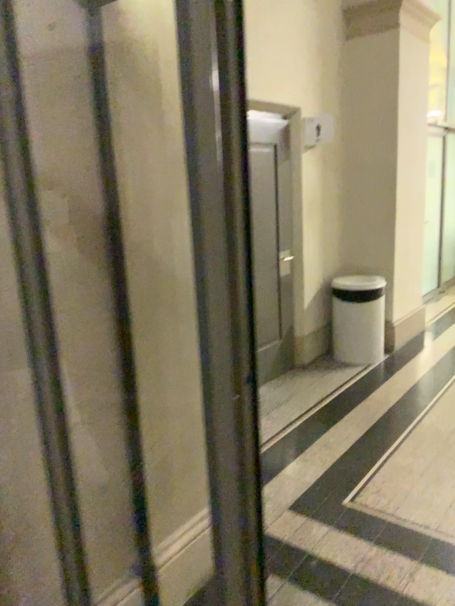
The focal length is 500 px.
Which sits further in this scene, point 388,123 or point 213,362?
point 388,123

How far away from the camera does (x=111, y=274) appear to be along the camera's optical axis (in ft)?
5.13

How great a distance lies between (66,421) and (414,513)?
1.86m

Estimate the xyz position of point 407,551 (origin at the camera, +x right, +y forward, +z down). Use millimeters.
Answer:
(785, 2180, 1107)

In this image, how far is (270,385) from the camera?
415cm

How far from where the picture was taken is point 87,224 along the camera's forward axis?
4.87 ft

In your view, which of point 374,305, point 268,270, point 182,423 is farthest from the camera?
point 374,305

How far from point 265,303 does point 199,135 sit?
3036 millimetres

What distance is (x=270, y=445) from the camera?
10.3 feet

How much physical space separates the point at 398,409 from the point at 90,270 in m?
2.76

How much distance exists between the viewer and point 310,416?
3.53 meters

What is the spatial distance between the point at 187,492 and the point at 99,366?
76cm

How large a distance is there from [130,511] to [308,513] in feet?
3.49

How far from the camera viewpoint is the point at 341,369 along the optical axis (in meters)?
4.43

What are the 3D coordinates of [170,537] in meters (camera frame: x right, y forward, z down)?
(-0.22, 1.95, 0.94)

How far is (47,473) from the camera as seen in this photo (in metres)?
1.13

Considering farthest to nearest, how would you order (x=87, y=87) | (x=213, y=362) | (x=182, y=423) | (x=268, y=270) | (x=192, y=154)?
(x=268, y=270) → (x=182, y=423) → (x=87, y=87) → (x=213, y=362) → (x=192, y=154)

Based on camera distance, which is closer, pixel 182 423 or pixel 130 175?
pixel 130 175

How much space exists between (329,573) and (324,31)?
159 inches

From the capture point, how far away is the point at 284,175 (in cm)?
397

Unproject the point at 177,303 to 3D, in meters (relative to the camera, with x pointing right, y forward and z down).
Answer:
(-0.17, 1.80, 0.02)

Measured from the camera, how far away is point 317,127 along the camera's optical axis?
4.30 m

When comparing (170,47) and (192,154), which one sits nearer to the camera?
(192,154)
